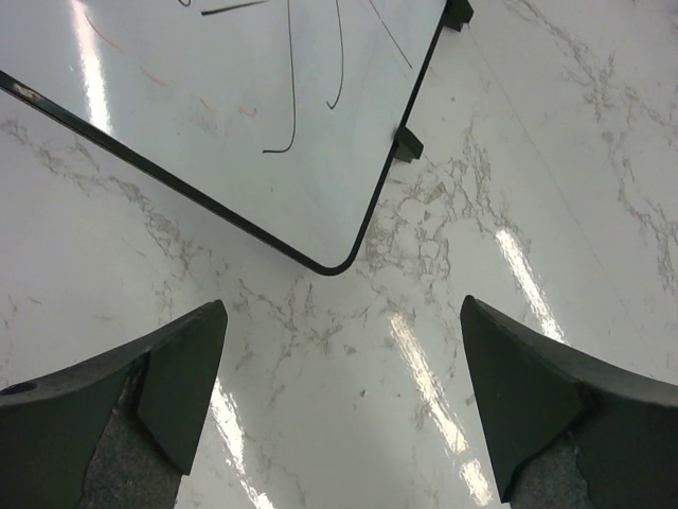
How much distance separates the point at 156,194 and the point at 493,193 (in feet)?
0.902

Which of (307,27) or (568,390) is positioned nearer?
(568,390)

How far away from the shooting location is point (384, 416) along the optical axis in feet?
1.007

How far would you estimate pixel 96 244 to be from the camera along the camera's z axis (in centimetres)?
29.3

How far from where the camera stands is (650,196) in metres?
0.393

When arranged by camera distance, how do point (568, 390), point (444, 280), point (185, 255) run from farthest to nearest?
point (444, 280), point (185, 255), point (568, 390)

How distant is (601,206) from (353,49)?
26.8cm

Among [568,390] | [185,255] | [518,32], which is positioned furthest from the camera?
[518,32]

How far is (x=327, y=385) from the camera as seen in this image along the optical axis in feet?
0.997

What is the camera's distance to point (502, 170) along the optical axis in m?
0.368

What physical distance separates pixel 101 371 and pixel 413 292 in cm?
26.9

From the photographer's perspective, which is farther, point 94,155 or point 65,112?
point 94,155

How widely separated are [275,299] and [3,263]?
18.6 centimetres

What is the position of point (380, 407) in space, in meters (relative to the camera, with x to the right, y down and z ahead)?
(0.027, 0.112, 0.308)

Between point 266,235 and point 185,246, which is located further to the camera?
point 185,246

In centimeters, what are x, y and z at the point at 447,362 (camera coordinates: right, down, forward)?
(8.0, 8.3, 32.4)

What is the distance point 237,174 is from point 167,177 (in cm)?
3.9

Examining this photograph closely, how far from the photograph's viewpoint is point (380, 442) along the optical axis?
0.303 metres

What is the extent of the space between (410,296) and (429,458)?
0.398ft

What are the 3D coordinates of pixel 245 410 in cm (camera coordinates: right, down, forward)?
(-7.0, 10.8, 29.0)

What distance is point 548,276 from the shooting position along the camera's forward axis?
355mm

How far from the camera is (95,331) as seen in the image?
28.2 centimetres

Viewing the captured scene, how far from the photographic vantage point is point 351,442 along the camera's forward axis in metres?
0.299
